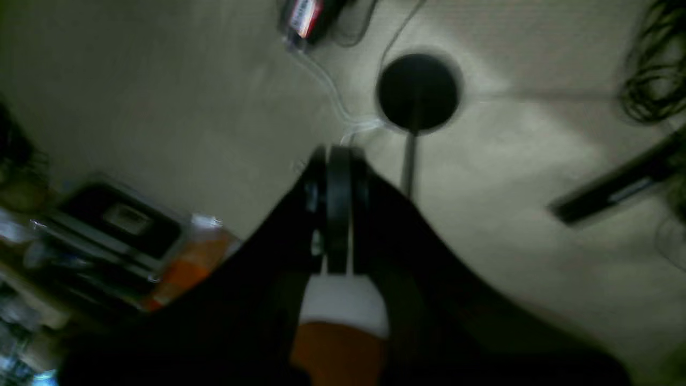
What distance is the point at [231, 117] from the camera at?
14.7 in

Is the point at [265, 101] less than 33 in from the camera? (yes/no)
Yes

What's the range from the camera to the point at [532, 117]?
11.3 in

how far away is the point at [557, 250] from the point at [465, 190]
5.7 in

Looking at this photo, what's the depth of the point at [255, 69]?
12.8 in

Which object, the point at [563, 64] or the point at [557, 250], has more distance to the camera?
The point at [557, 250]

